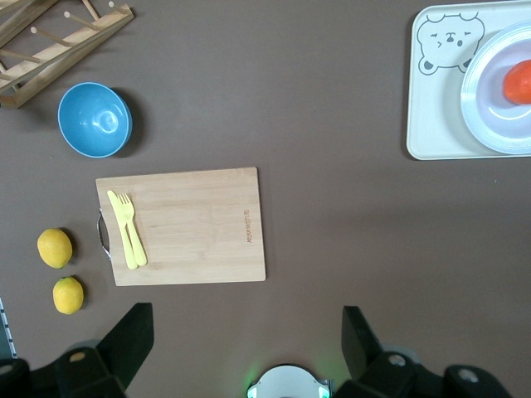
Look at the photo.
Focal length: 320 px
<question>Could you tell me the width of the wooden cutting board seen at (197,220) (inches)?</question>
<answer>12.7 inches</answer>
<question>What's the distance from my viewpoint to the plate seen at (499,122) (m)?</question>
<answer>0.593 metres</answer>
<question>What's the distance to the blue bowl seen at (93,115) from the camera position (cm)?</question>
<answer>61.9 centimetres</answer>
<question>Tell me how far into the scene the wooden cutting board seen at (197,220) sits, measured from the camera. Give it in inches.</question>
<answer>25.9 inches</answer>
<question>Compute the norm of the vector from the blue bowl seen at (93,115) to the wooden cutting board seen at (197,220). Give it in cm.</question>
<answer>28.6 centimetres</answer>
